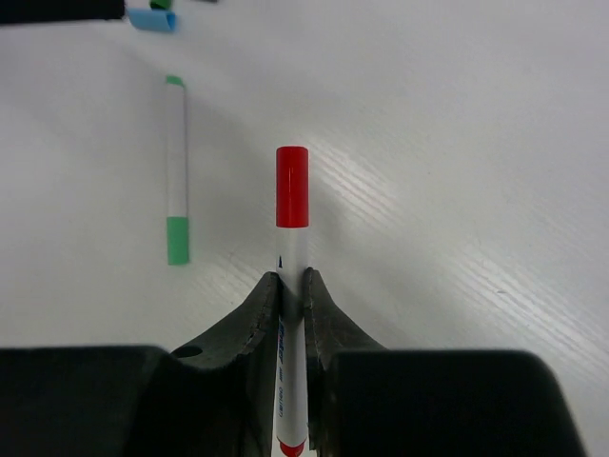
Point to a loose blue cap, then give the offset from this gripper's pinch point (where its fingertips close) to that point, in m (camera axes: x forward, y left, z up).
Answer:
[153,19], offset (0.091, 0.093, 0.156)

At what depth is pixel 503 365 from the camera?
1.30 inches

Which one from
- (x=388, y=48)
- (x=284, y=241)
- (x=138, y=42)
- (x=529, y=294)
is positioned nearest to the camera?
(x=284, y=241)

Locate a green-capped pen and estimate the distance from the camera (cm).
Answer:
(177, 172), 23.6 cm

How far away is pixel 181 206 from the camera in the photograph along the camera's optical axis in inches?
9.23

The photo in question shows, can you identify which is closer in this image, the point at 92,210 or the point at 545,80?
the point at 545,80

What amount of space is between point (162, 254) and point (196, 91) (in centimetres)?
10.6

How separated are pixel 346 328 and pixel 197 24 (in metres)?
0.232

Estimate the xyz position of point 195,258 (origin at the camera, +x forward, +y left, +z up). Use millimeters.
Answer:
(233, 69, -17)

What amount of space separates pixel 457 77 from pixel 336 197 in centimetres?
9.4

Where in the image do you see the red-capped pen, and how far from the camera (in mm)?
[288, 370], 139 mm

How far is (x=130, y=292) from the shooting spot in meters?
0.241

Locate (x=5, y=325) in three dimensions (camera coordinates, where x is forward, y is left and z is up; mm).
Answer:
(258, 209, -65)

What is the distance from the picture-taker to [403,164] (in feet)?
0.693

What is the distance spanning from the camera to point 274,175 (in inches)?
8.88

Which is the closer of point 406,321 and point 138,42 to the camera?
point 406,321

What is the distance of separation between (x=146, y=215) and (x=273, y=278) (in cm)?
14.4

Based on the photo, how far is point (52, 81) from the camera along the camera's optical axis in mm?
260

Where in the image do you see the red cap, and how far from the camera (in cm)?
(292, 186), 14.0 cm

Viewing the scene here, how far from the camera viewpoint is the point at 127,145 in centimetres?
24.6

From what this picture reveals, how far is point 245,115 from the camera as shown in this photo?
0.758 feet
